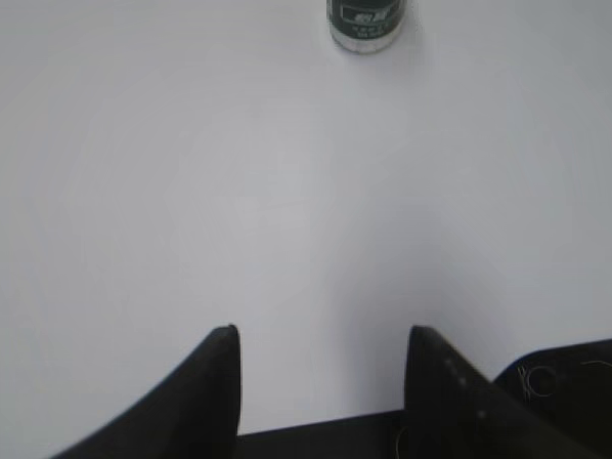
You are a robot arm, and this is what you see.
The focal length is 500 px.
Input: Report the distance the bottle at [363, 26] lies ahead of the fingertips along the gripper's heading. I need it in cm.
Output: Around 28.3 cm forward.
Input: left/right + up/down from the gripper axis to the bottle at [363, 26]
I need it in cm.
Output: Shift 3.3 cm to the right and 8.0 cm up.
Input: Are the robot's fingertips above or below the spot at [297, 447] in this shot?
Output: In the shot, the robot's fingertips are above the spot at [297, 447].
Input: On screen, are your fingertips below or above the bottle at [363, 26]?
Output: The fingertips appear below the bottle at [363, 26] in the picture.
